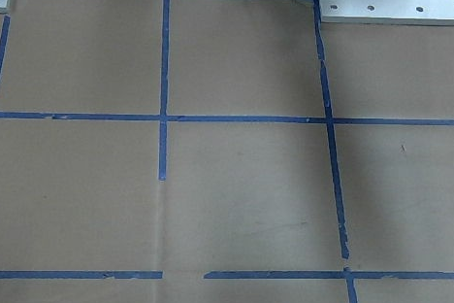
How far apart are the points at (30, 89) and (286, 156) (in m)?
0.384
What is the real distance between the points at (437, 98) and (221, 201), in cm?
37.2
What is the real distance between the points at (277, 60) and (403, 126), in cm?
21.2
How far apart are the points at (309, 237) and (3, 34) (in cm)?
55.8
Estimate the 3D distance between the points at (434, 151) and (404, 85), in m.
0.117
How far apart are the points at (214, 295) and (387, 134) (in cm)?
35.4
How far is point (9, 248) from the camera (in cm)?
86.3
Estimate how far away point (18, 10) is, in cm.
105.1
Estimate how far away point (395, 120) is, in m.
0.987
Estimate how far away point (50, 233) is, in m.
0.872
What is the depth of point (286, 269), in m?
0.863
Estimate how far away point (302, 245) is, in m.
0.879
